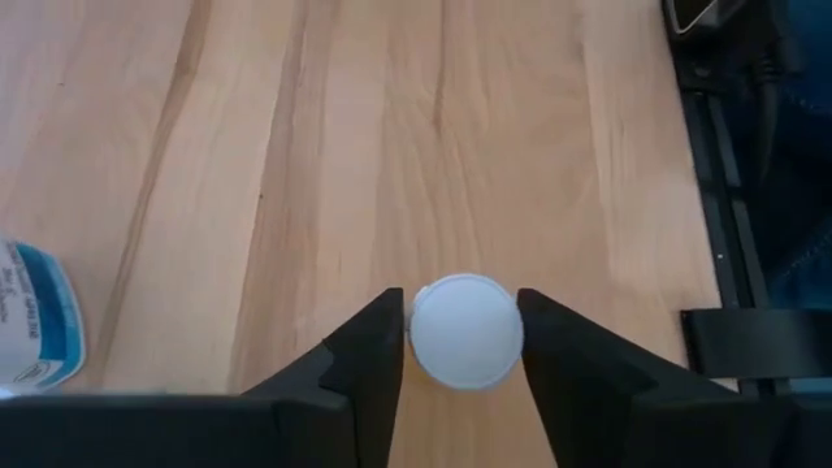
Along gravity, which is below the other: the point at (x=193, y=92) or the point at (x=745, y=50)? The point at (x=193, y=92).
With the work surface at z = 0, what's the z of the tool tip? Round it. 5 cm.
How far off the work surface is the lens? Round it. 15 cm.
